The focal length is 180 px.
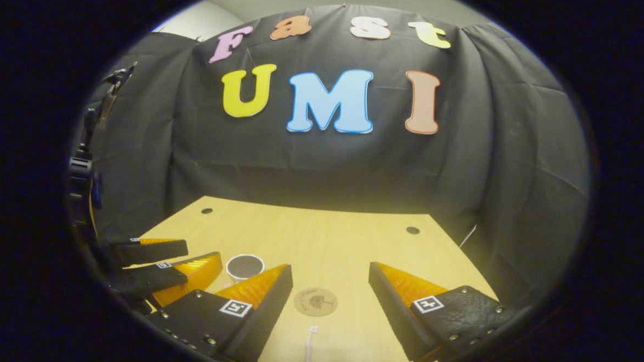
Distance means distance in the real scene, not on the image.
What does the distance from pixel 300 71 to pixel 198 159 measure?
77.2 centimetres

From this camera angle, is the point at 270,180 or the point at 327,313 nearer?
the point at 327,313

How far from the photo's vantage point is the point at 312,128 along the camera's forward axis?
0.693m

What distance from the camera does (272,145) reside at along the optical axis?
29.60 inches

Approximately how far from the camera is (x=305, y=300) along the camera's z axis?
281mm

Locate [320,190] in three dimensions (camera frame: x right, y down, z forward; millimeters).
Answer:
(-6, 47, 765)

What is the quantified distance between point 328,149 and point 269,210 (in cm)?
37.2

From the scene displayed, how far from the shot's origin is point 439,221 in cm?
65.2

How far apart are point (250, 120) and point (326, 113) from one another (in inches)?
14.36

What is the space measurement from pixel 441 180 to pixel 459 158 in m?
0.135

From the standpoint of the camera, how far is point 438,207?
642mm

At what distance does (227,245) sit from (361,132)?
0.651 metres

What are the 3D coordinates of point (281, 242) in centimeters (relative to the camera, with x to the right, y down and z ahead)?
(-12.3, 20.9, 49.1)

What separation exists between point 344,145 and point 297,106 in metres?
0.278

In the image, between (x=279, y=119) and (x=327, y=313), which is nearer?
(x=327, y=313)

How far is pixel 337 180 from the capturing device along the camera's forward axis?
2.407ft

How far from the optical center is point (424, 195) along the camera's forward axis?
2.186 feet

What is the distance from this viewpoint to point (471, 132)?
50.1cm

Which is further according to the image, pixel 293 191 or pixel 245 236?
pixel 293 191

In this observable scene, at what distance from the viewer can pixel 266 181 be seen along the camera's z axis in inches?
31.84

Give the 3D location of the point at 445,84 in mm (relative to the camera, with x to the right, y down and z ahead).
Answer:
(509, -473, 483)
